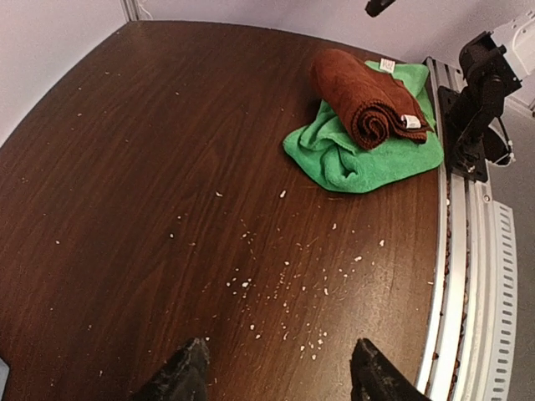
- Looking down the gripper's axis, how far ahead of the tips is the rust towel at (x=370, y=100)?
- Around 8.1 in.
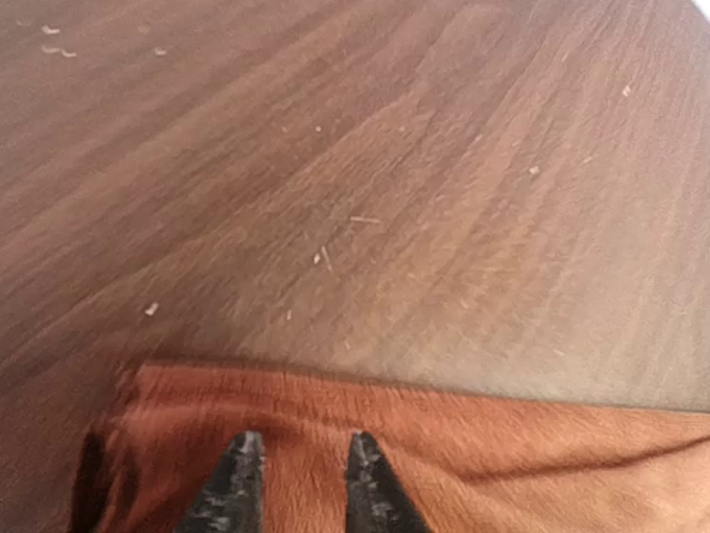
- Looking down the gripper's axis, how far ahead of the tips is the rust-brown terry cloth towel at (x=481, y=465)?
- Around 0.9 in.
